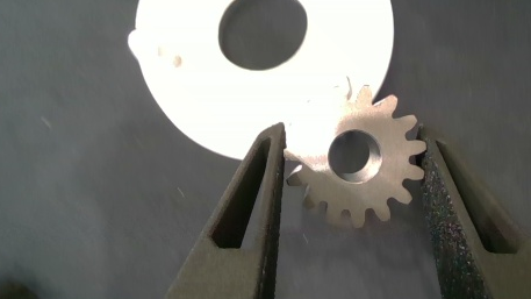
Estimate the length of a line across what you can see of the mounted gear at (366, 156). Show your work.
Real span ≈ 3.5 cm
Opposite edges: (292, 185), (407, 141)
Apparent span = √((407 − 292)² + (185 − 141)²) = 123 px
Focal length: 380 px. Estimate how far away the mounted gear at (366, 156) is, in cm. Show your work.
Distance from the camera = focal length × real span / apparent span = 380 × 3.5 / 123 = 10.8 cm
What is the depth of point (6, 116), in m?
0.213
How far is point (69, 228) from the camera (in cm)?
20.7
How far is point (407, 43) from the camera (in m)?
0.200
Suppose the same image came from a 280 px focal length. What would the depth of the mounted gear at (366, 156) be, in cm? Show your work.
Distance from the camera = focal length × real span / apparent span = 280 × 3.5 / 123 = 8.0 cm
